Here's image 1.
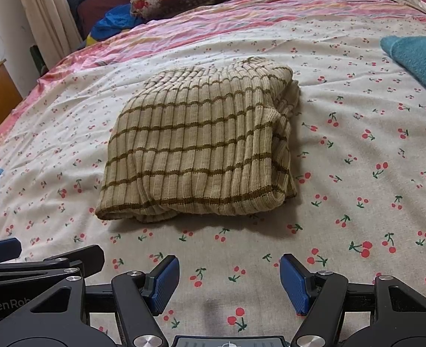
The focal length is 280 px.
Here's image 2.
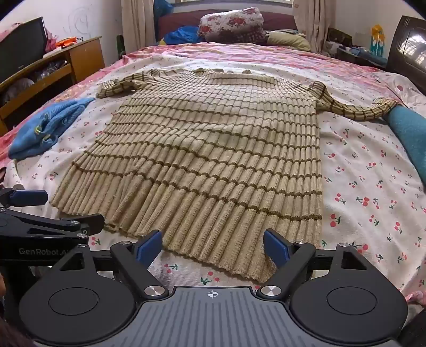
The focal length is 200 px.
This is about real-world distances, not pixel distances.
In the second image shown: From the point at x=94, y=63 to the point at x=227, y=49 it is 1070 millimetres.
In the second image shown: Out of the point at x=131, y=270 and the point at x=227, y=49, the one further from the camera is the point at x=227, y=49.
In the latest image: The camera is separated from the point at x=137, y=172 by 212 millimetres.
